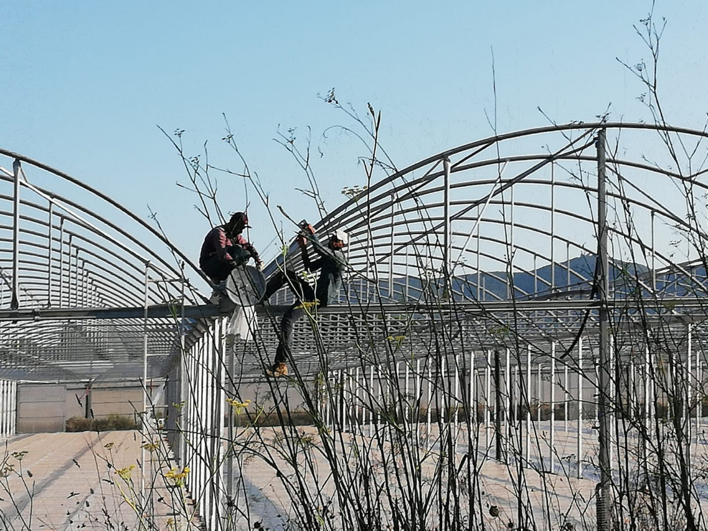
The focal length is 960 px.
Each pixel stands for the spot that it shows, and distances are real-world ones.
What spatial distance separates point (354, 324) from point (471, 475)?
23.8 inches

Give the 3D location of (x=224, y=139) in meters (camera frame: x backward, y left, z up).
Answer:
(-2.74, 0.37, 0.36)

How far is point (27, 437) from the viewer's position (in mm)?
28109

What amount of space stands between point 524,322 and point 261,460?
7531 millimetres

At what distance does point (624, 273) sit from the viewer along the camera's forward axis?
2.63 m

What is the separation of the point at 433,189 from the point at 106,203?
404cm

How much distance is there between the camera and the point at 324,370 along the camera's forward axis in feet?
7.95

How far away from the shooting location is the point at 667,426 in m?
3.35

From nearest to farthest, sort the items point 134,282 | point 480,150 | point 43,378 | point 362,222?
1. point 480,150
2. point 362,222
3. point 134,282
4. point 43,378

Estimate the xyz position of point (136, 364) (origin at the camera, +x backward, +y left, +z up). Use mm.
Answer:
(-22500, 5087, -2314)

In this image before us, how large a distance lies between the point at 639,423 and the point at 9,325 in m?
7.70

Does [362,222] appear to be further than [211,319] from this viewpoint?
Yes

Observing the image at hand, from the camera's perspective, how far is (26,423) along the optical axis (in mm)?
33562

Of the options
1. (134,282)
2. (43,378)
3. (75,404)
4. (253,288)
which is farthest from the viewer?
(75,404)

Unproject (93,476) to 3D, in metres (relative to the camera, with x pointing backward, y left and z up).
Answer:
(-16.31, 4.42, -3.58)

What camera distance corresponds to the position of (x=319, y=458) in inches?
732

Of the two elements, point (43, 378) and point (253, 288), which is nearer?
point (253, 288)

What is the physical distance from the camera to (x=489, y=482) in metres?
14.4

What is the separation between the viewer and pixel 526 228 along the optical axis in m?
14.6

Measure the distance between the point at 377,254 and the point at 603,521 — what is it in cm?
1131

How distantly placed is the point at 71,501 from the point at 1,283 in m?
4.09

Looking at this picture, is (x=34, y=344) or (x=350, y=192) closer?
(x=350, y=192)

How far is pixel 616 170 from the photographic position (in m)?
2.56
